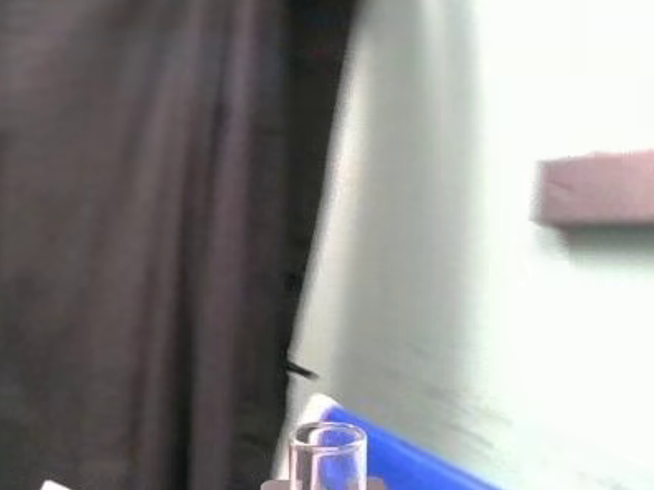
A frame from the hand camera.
- Range to the surface at <78, 348>?
- Roughly 1.19 m.
- what is distance of the surface at <379, 43> to the camera
- It's about 1.36 m away.
- The surface at <60, 409> — depth?
- 1.18 m, roughly.
